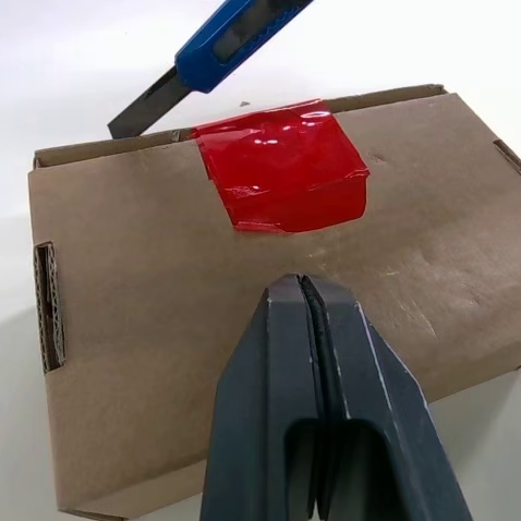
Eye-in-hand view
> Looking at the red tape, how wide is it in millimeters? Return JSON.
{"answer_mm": 46}
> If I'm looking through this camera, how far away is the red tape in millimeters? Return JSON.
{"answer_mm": 127}
